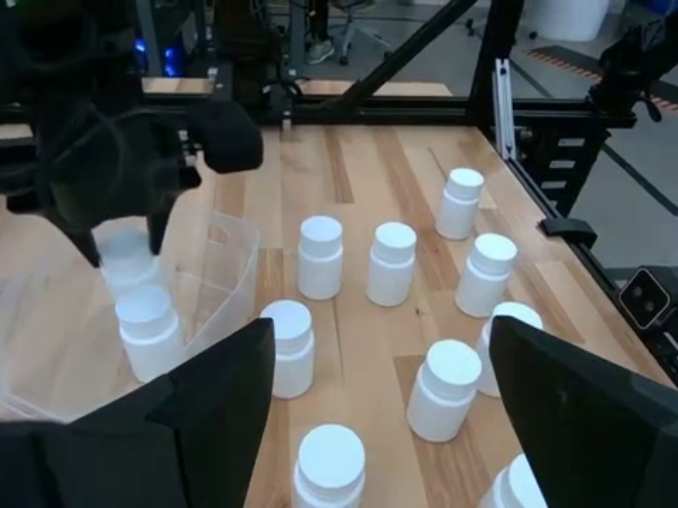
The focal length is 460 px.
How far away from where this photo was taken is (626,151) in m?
2.664

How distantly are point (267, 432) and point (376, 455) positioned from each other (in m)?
0.078

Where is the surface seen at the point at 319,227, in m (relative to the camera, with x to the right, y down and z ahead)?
(-0.016, -0.022, 0.395)

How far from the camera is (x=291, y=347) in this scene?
309mm

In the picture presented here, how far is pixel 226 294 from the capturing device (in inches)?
16.72

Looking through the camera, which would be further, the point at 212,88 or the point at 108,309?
the point at 212,88

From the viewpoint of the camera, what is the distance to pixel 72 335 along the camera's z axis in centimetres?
38.0

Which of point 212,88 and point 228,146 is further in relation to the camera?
point 212,88

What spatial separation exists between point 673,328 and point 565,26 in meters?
4.480

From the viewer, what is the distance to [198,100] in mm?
733

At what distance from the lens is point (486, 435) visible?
0.330 metres

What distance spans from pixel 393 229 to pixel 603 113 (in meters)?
0.602

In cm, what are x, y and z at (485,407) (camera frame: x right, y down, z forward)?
(11.2, 11.8, 34.8)

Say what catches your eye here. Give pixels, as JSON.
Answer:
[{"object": "clear basket", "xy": [230, 247]}]

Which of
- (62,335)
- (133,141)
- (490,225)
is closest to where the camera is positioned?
(133,141)

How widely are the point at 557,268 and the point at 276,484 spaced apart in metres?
0.354

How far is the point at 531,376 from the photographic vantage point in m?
0.086

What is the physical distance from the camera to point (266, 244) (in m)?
0.485
